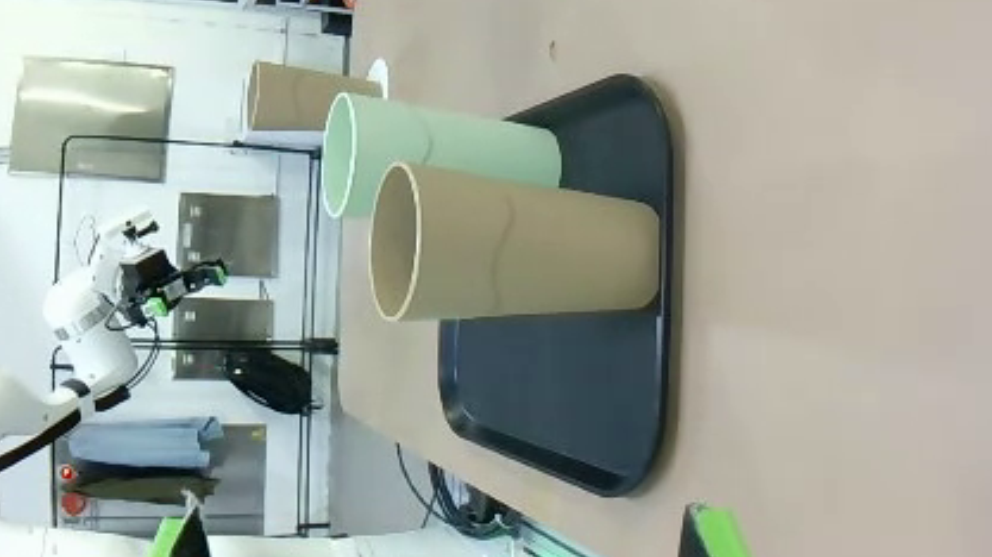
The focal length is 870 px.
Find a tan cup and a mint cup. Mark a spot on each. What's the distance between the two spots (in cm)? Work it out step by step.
Tan cup: at (462, 243), depth ≈ 43.2 cm
Mint cup: at (372, 132), depth ≈ 54.6 cm
Difference in the image plane ≈ 9.5 cm
Depth difference = 54.6 - 43.2 = 11.4 cm
Distance = √(difference in the image plane² + depth difference²) = √(9.5² + 11.4²) = 14.8 cm
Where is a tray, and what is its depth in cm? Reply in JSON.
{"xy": [569, 393], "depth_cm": 59.3}
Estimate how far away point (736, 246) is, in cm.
43.4
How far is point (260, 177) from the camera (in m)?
4.283
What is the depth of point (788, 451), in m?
0.392
